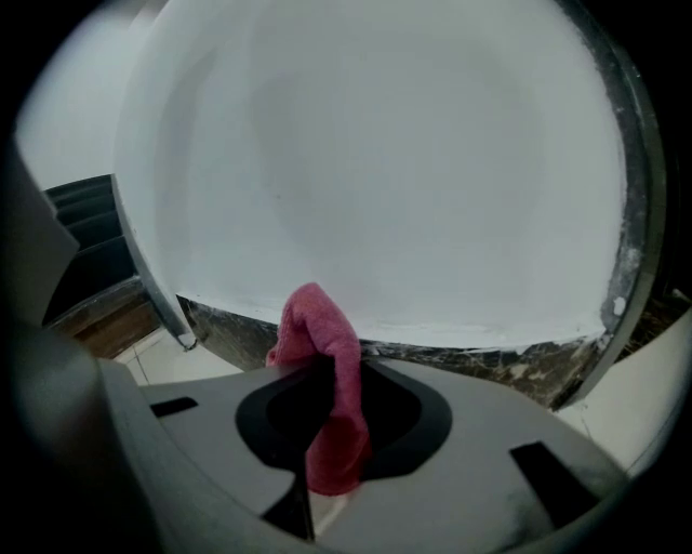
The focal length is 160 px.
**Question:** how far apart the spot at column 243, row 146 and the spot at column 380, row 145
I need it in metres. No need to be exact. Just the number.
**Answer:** 0.12

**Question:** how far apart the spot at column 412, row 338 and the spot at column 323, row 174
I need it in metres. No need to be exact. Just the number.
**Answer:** 0.13

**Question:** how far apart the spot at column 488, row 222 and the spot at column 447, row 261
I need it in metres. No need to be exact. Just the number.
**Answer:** 0.04

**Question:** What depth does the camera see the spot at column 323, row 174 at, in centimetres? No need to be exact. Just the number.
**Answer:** 10

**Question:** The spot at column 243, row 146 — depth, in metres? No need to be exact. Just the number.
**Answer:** 0.11

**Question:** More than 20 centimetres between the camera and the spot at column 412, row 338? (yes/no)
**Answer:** no

